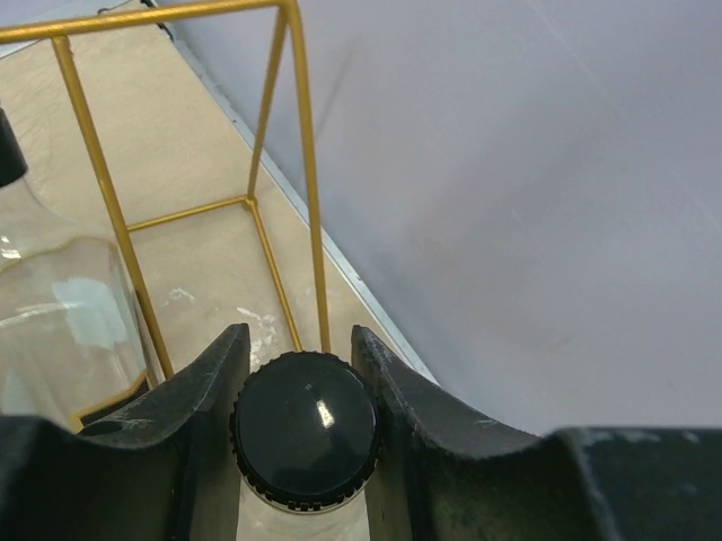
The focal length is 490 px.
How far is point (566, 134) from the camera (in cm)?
17.9
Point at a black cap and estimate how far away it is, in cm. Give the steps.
Pixel: (306, 406)
Opposite edges: (300, 353), (309, 510)
Apparent size = √((309 − 300)² + (510 − 353)²) = 157 px
Real size ≈ 3.1 cm
Depth = focal length × real size ÷ apparent size = 490 × 3.1 ÷ 157 = 9.7 cm
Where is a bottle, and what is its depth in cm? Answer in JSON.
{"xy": [33, 335], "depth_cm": 17.3}
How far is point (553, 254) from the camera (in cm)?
21.7
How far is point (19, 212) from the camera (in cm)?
16.5
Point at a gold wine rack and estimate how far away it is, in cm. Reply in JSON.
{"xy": [53, 30], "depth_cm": 16.1}
